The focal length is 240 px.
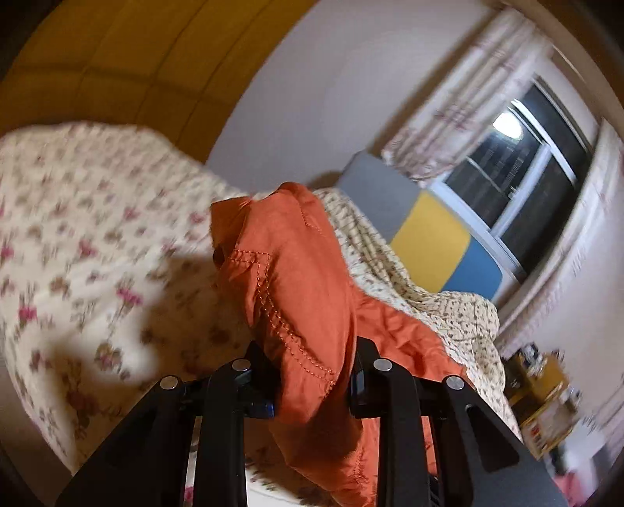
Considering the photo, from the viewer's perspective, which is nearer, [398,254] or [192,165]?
[192,165]

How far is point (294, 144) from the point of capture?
1389 mm

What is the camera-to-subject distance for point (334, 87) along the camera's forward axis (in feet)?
3.955

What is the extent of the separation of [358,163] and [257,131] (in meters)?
0.775

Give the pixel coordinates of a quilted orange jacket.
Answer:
[295,280]

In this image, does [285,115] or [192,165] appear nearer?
[192,165]

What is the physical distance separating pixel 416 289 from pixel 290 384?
41.92 inches

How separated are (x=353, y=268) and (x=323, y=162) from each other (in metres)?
0.876

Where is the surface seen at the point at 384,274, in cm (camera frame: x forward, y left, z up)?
(107.3, -33.2, -6.0)

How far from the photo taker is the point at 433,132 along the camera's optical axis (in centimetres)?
102.6

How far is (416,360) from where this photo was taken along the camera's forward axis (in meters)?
0.269

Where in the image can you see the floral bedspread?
[77,234]

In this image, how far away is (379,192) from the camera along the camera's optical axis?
1.084 m

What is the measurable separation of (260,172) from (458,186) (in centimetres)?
134.0

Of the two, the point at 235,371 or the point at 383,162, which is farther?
the point at 383,162

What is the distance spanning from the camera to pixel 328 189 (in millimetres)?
1101

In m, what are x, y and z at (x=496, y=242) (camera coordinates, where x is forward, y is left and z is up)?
(1.277, -1.243, 0.128)

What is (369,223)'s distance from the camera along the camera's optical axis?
1.080m

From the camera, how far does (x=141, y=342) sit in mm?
166
